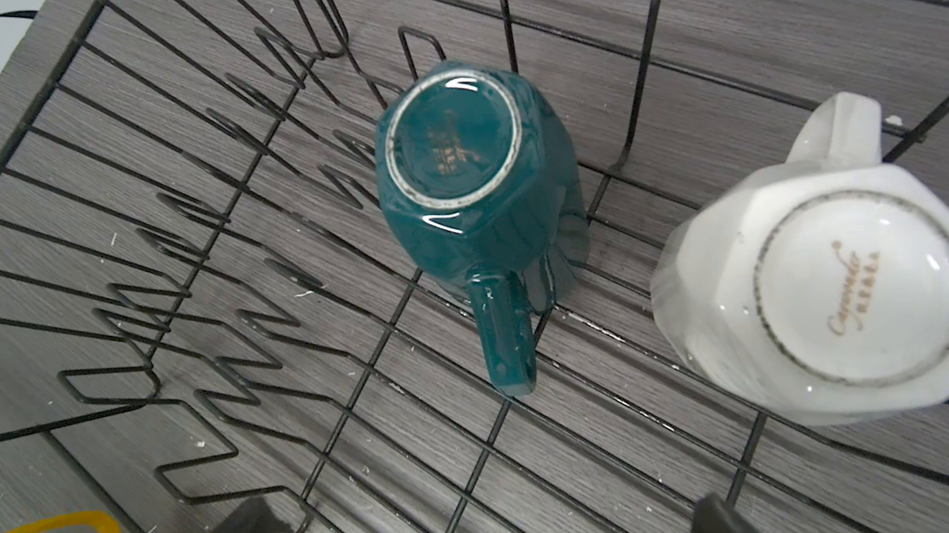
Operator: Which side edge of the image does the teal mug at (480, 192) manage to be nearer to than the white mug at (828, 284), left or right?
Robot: Left.
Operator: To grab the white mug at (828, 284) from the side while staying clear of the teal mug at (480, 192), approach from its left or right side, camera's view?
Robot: Right.
